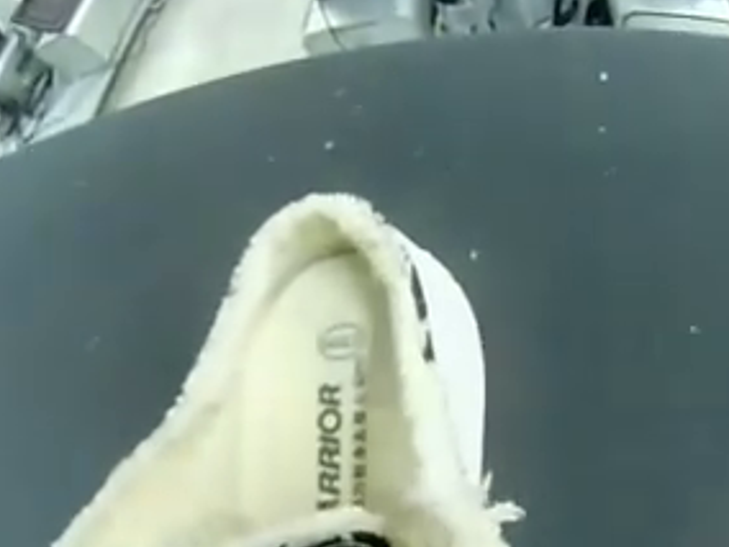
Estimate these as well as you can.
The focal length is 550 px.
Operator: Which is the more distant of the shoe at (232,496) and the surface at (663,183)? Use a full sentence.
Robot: Comparing the shoe at (232,496) with the surface at (663,183), the object at greater depth is the surface at (663,183).
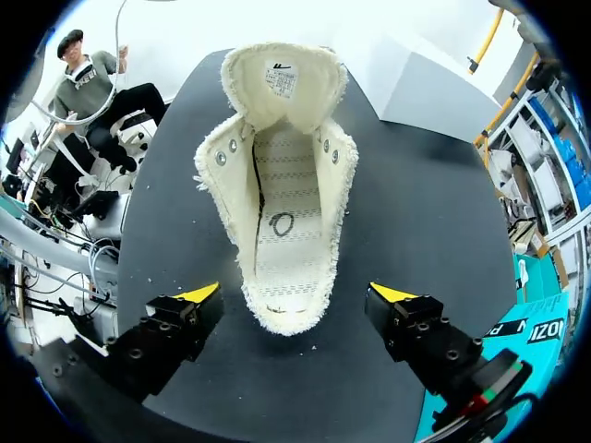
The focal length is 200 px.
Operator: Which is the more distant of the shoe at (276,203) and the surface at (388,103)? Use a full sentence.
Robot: Comparing the shoe at (276,203) with the surface at (388,103), the object at greater depth is the surface at (388,103).
